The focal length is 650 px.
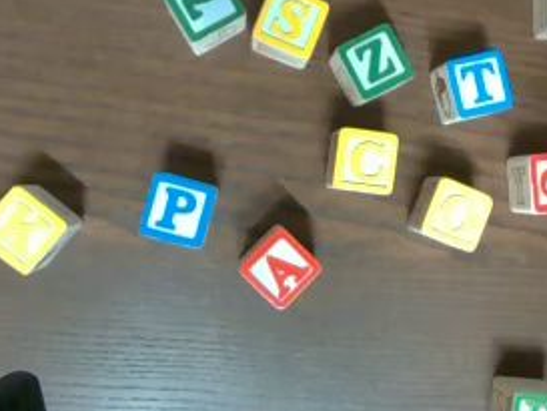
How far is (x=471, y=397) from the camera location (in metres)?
0.353

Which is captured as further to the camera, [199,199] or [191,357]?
[191,357]

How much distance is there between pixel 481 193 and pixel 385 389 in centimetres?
11.9

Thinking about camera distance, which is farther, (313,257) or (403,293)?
(403,293)

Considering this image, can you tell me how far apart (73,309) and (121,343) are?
0.097 feet

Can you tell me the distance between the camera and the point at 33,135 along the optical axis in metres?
0.339

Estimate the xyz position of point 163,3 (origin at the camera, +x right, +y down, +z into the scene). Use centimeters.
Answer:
(-5.6, -10.5, 34.0)

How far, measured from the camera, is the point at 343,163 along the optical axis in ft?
1.038

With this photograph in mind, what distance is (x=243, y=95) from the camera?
0.343 m

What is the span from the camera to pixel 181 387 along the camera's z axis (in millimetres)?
346

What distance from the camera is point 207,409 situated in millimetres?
347

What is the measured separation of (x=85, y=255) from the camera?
1.122 feet

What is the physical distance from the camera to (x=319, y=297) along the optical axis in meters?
0.348

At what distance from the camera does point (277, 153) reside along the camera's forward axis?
1.130ft

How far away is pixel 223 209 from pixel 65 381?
0.118 m

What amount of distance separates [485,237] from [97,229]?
0.677ft

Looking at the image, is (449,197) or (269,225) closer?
(449,197)

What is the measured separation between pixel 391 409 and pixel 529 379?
79mm

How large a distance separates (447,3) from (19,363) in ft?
0.960

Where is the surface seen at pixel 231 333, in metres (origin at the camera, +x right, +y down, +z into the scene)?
(-0.021, 0.067, 0.346)

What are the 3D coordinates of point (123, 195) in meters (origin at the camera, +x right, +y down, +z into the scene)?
(-0.075, -0.005, 0.342)
